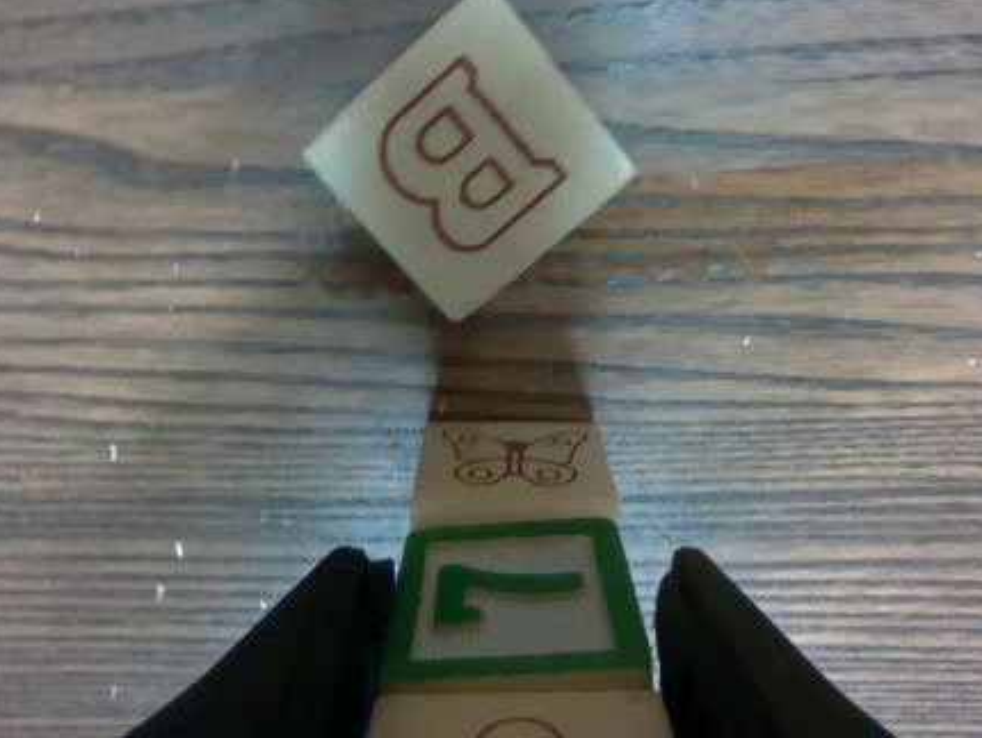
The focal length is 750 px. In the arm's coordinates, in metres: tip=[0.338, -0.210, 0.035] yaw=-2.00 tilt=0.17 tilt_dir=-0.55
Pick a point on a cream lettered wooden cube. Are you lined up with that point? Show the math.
Cream lettered wooden cube: pixel (469, 158)
Where the gripper would land: (493, 590)
Error right in the image ≈ -0.003 m
Error up in the image ≈ 0.054 m
Image right, in the arm's axes = (cos(yaw), sin(yaw)) = (cos(-2.00), sin(-2.00)) = (-0.416, -0.909)
Image up, in the arm's axes = (-sin(yaw), cos(yaw)) = (0.909, -0.416)
Move = error right · image right + error up · image up = -0.003 · (-0.416, -0.909) + 0.054 · (0.909, -0.416) = (0.050, -0.020) m
Goal = tip + move = (0.338, -0.210) + (0.050, -0.020) = (0.388, -0.230) m
Distance to move = √(0.050² + (-0.020)²) = 0.054 m
Lined up (within 0.02 m)? 0.054 ≥ 0.02, so no
